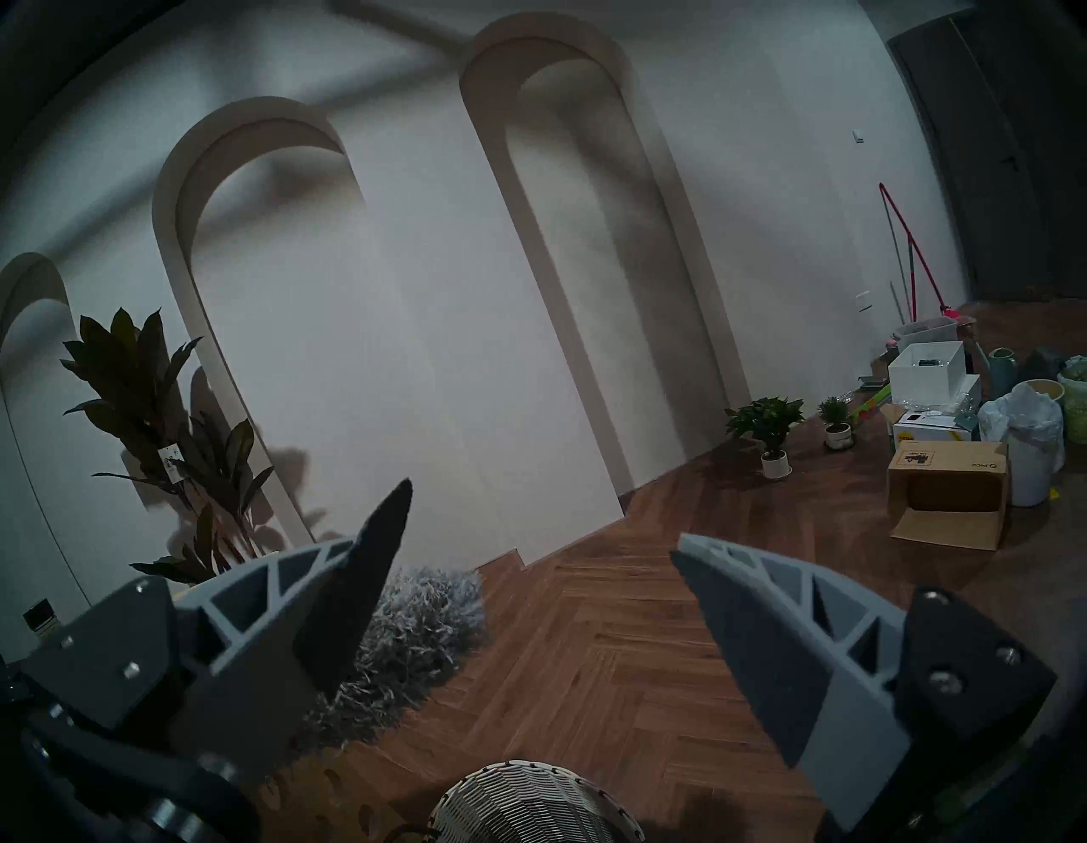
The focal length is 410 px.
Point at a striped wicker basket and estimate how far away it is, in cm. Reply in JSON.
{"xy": [511, 800], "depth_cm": 58.0}
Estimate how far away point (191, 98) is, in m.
1.219
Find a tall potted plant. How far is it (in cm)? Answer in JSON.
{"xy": [767, 420], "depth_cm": 163.9}
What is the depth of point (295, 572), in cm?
8.0
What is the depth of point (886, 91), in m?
2.206
